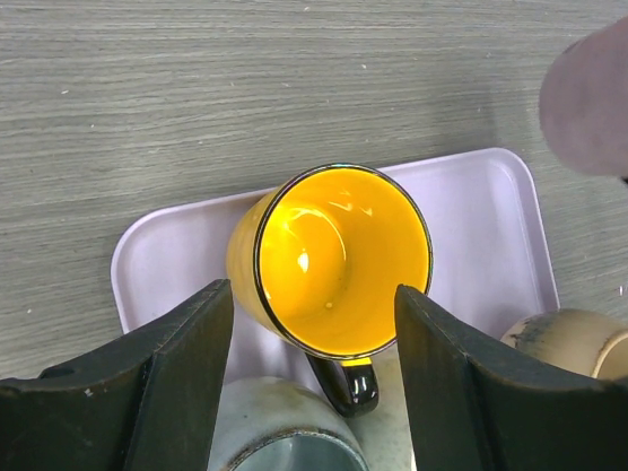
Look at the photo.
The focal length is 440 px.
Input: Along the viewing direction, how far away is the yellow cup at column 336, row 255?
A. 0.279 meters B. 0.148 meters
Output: A. 0.279 meters
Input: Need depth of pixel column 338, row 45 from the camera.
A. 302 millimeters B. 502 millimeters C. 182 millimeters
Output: A. 302 millimeters
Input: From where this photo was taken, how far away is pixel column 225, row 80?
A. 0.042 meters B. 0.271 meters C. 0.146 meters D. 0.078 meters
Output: B. 0.271 meters
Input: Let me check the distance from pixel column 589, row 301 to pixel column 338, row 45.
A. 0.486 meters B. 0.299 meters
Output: B. 0.299 meters
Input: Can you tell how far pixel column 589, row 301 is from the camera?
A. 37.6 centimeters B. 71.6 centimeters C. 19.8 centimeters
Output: A. 37.6 centimeters
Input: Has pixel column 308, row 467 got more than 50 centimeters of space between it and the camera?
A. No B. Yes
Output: A. No
